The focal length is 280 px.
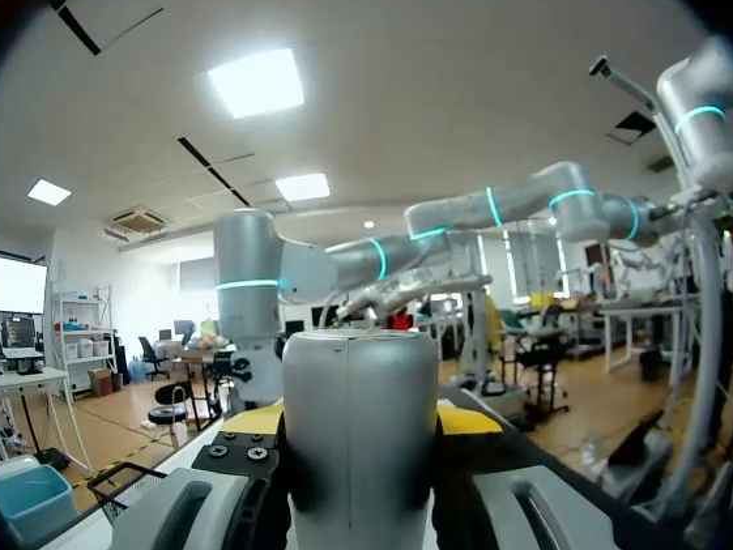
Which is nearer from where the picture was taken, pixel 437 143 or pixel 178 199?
pixel 437 143

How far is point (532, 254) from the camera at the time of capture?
421.7cm

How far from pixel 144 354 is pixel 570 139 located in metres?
7.281

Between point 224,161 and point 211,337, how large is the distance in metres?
1.743

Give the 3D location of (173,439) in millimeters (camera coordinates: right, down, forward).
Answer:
(-1343, 1115, 1307)

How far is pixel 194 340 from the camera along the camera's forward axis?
1.964 m

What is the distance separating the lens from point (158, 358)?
393.8cm

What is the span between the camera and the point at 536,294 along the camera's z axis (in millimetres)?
4040

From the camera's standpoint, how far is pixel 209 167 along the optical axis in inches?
95.83

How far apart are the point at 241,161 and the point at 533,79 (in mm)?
2835

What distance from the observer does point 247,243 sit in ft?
1.204

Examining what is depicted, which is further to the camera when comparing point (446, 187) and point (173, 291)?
point (173, 291)

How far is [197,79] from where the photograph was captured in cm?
127.0

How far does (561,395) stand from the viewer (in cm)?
198.9

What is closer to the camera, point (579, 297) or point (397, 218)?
point (579, 297)

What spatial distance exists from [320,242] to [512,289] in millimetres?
3677

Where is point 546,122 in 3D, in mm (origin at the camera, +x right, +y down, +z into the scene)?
(1793, -1561, 2025)

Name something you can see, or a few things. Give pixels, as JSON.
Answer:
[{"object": "probe", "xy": [359, 463]}]
